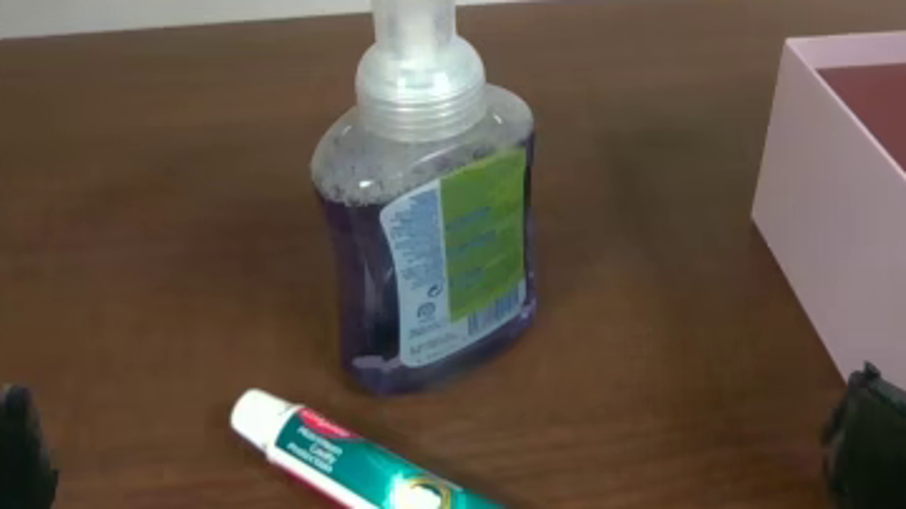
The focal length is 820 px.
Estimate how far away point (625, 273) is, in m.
0.358
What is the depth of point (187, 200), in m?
0.422
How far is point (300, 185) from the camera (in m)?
0.427
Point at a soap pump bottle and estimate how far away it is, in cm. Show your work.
Pixel: (426, 152)
Endpoints: (314, 170), (531, 144)
Size in the image = √((531 − 314)² + (170 − 144)²) = 219 px
True size ≈ 7.2 cm
Distance = focal length × true size ÷ size in the image = 820 × 7.2 ÷ 219 = 27.0 cm
